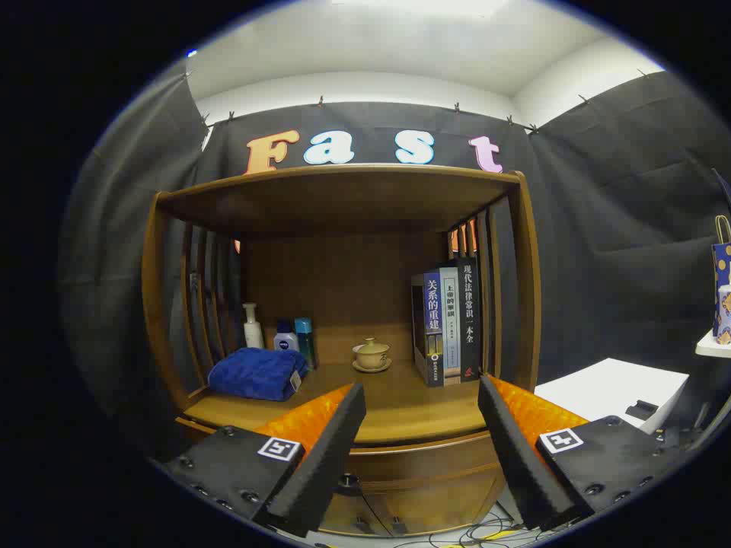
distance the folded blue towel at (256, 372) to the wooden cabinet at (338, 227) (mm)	394
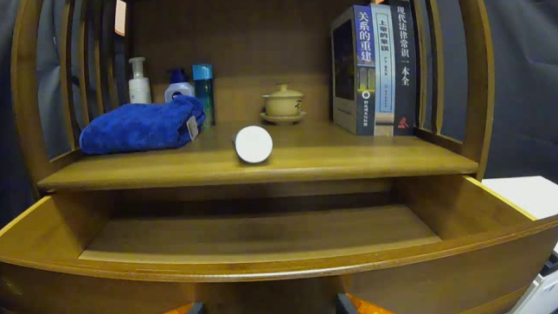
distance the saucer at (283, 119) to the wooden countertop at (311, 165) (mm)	256
